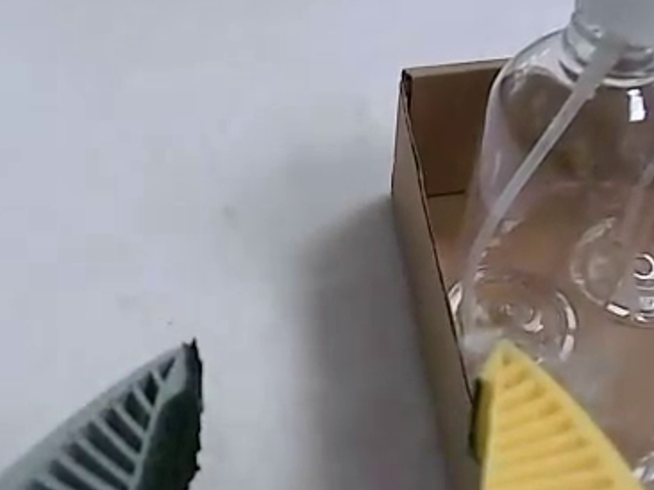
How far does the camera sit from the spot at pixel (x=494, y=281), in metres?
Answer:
About 0.232 metres.
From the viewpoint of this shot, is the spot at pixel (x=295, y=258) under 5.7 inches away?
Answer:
No.
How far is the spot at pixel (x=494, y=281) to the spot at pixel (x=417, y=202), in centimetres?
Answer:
About 3.5 centimetres.
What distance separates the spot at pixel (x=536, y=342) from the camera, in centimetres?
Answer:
About 23.0 centimetres.
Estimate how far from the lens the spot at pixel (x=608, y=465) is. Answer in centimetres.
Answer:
About 10.5 centimetres.
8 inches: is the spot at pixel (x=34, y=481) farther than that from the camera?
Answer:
No.
